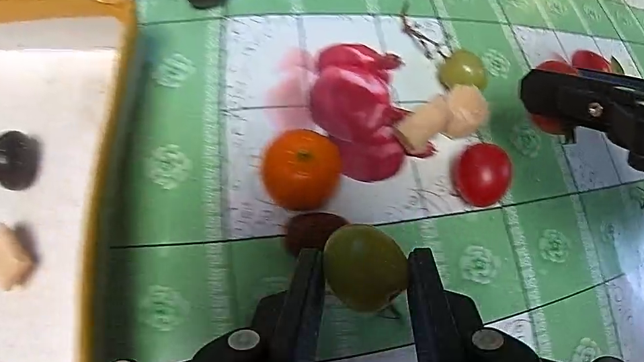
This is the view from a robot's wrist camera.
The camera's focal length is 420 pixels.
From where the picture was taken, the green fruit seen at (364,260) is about 11.7 cm away.
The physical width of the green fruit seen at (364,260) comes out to 2.4 cm.
